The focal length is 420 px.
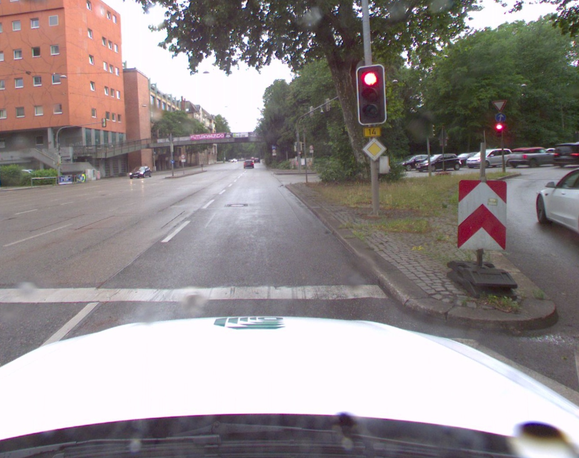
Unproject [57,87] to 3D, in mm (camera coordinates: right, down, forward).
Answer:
(-30898, -18222, 51031)

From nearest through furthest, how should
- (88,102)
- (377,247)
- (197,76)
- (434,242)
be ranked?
(377,247) → (434,242) → (197,76) → (88,102)

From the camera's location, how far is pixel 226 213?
12.1 metres

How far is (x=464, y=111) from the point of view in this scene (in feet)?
180

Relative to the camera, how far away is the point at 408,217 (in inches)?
366

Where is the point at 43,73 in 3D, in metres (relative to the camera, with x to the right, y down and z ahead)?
(-33.02, -20.17, 50.85)

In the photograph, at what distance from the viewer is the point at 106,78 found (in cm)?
6144

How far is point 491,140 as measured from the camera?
2448 inches

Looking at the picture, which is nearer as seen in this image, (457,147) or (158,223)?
(158,223)

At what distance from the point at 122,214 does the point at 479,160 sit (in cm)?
3413

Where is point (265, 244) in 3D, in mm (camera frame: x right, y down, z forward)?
(-477, 256, 7748)

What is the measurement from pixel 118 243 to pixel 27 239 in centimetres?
244

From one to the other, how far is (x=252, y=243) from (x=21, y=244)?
458cm

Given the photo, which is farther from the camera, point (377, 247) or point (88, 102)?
point (88, 102)

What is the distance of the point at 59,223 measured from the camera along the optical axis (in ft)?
35.9

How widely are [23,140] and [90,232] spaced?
192 feet

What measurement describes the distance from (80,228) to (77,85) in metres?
53.4

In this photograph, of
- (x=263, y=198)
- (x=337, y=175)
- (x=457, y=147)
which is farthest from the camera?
(x=457, y=147)

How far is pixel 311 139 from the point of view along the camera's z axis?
6096cm

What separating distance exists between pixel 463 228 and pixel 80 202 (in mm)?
16043

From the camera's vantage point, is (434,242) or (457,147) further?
(457,147)

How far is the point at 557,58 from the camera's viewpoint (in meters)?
64.7

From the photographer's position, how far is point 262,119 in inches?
2732
